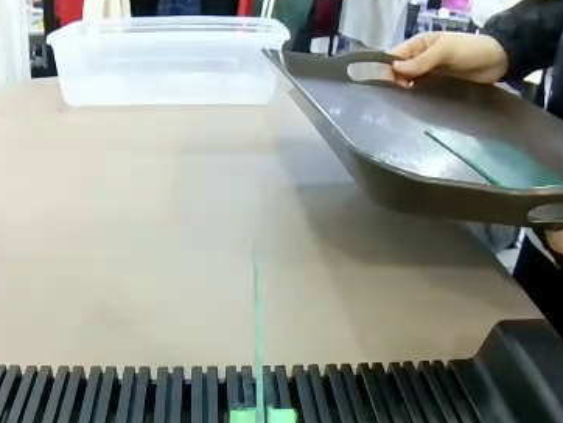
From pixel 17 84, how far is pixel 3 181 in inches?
18.42

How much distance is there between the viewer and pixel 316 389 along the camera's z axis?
24.5 cm

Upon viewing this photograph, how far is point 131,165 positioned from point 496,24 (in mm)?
465

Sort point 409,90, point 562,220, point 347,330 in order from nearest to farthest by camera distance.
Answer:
point 562,220, point 347,330, point 409,90

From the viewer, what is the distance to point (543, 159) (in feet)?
1.388

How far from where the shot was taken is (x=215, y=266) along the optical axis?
37.3 centimetres

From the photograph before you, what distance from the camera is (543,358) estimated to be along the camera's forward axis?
233mm

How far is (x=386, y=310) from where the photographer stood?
33.8cm

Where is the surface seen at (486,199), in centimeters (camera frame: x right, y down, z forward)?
(10.1, -0.8, 26.7)

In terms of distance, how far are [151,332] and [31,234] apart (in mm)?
163

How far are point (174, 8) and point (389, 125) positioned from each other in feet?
4.943

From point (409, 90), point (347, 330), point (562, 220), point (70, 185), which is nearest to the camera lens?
point (562, 220)

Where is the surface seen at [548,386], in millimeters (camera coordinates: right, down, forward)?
(116, 72, 216)

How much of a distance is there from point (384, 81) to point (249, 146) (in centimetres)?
17.3

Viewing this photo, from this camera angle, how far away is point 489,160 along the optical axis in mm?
400

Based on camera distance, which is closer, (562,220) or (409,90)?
(562,220)

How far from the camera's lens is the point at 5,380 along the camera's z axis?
226mm

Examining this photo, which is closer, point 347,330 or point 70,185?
point 347,330

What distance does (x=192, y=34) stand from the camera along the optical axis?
701 millimetres

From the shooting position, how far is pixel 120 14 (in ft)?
6.017

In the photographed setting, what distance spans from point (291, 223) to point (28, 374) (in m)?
0.252

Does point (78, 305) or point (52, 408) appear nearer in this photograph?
point (52, 408)

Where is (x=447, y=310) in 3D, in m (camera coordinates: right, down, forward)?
(0.106, 0.061, 0.344)
